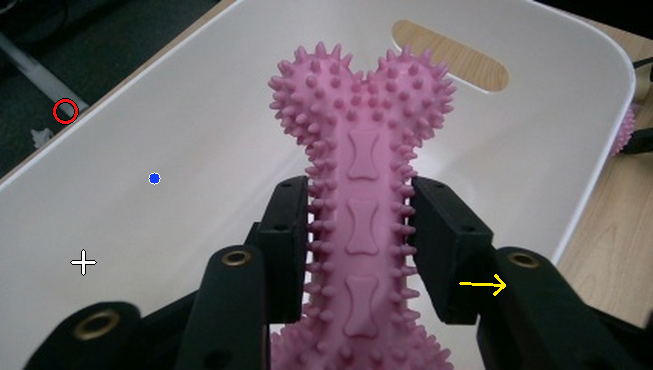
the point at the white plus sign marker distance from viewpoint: 17.7 cm
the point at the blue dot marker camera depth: 19.4 cm
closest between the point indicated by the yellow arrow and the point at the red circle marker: The point indicated by the yellow arrow
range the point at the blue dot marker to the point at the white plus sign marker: 5.7 cm
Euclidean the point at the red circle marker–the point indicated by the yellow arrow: 149.9 cm
